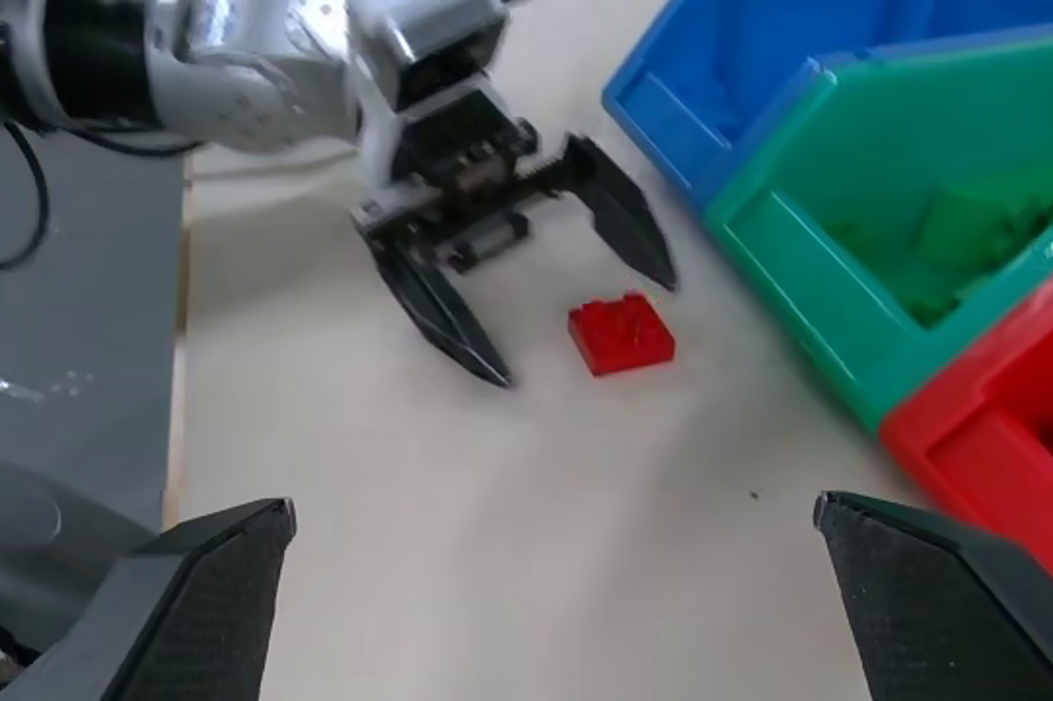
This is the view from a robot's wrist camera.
A grasp on the red block seen at (621, 333) requires a jaw opening of about 3.2 cm.
The 3D distance between the red block seen at (621, 333) and the green bin seen at (925, 187) comes to 13.6 cm.
